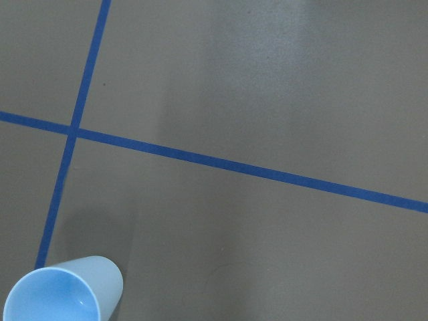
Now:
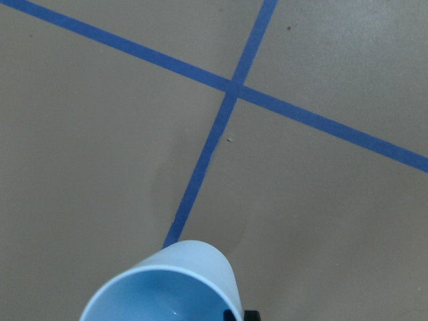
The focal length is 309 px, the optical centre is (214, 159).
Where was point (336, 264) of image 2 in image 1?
[179, 220]
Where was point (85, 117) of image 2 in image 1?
out of view
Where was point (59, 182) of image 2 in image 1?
out of view
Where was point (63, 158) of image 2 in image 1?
out of view
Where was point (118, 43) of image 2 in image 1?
out of view
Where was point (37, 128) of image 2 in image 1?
out of view
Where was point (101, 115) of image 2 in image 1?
out of view
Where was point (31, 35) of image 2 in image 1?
out of view
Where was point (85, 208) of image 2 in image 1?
out of view
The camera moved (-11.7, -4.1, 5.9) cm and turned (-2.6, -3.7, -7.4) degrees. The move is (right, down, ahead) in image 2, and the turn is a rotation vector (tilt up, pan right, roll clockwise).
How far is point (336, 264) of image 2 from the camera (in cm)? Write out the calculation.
Match in image 1: (179, 220)
Lens distortion: small
Corrected for the turn = (179, 220) rotated by (2.6, 3.7, 7.4) degrees = (193, 202)
Disparity in x = 193 - 336 = -143 px
Pixels from centre = 193 - 214 = -21 px
Depth = (focal length · move right - pixels from centre · move ahead) / disparity = (309 · (-11.7) - (-21) · 5.9) / (-143) = (-3615.3 - (-123.9)) / (-143) = -3491.4 / (-143) = 24.4 cm
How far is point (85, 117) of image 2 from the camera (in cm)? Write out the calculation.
Match in image 1: out of view, so can't triangulate
Depth ≈ 26.8 cm
